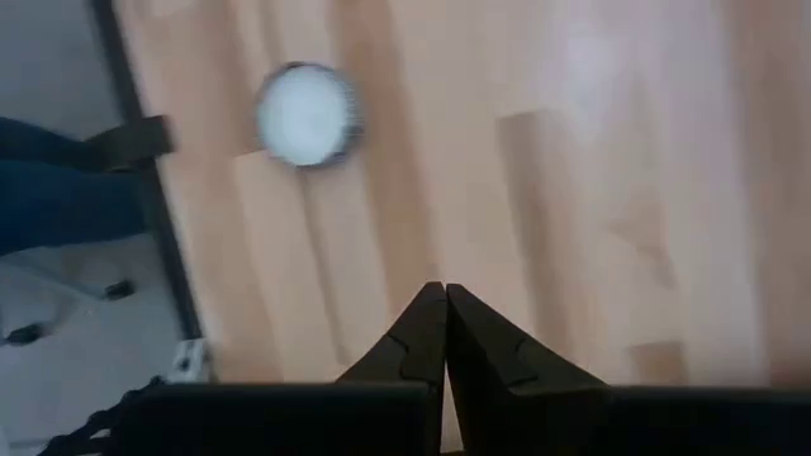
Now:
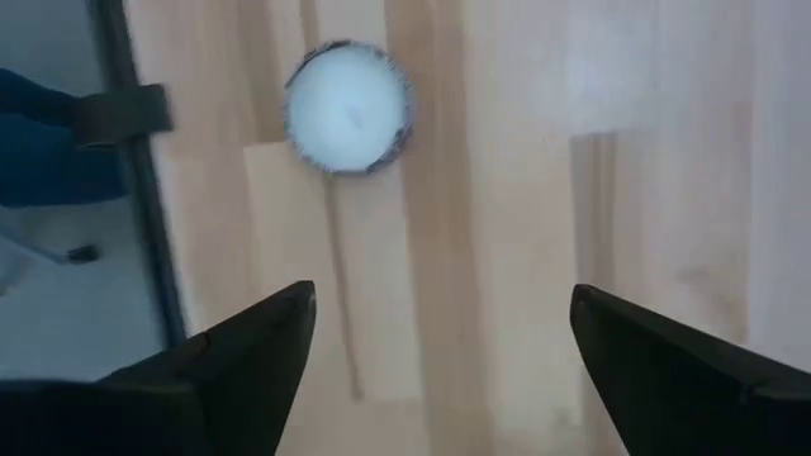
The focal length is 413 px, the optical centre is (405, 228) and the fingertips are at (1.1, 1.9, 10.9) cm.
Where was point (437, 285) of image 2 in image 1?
[401, 254]
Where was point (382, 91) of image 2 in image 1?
[329, 98]
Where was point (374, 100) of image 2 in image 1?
[324, 106]
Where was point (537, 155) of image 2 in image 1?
[471, 136]
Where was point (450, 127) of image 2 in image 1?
[393, 122]
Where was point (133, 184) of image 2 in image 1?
[149, 208]
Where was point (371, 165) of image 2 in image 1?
[329, 157]
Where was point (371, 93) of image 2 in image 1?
[321, 100]
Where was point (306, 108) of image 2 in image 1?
[272, 119]
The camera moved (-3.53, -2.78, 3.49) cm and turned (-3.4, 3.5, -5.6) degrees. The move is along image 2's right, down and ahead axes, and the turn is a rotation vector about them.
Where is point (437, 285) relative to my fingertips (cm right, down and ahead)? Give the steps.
Same point in image 1: (401, 254)
Lens distortion: small
Without the rotation = (401, 254) rotated by (3.4, -3.5, 5.6) degrees = (374, 228)
Parallax in x = 374 − 437 = -63 px
Pixels from centre = 374 − 405 = -31 px
Depth = (focal length × move right − pixels from centre × move ahead) / parallax = (413 × (-3.53) − (-31) × 3.49) / (-63) = (-1457.89 − (-108.19)) / (-63) = -1349.7 / (-63) = 21.4 cm
Right of the camera = (x − centre x) × depth / focal length = (437 − 405) × 21.4 / 413 = 1.7 cm
Down from the camera = (y − centre y) × depth / focal length = (285 − 228) × 21.4 / 413 = 3.0 cm
From the fingertips = (right, down, depth) − fingertips = (1.7, 3.0, 21.4) − (1.1, 1.9, 10.9) = (0.6, 1.1, 10.5) cm
Between the fingers? no
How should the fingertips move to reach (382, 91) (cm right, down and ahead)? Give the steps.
Same point in image 1: (329, 98)
Lens distortion: small
Without the rotation = (329, 98) rotated by (3.4, -3.5, 5.6) degrees = (315, 60)
Parallax in x = 315 − 382 = -67 px
Pixels from centre = 315 − 405 = -90 px
Depth = (focal length × move right − pixels from centre × move ahead) / parallax = (413 × (-3.53) − (-90) × 3.49) / (-67) = (-1457.89 − (-314.1)) / (-67) = -1143.79 / (-67) = 17.1 cm
Right of the camera = (x − centre x) × depth / focal length = (382 − 405) × 17.1 / 413 = -1.0 cm
Down from the camera = (y − centre y) × depth / focal length = (91 − 228) × 17.1 / 413 = -5.7 cm
From the fingertips = (right, down, depth) − fingertips = (-1.0, -5.7, 17.1) − (1.1, 1.9, 10.9) = (-2.1, -7.6, 6.2) cm
Between the fingers? no
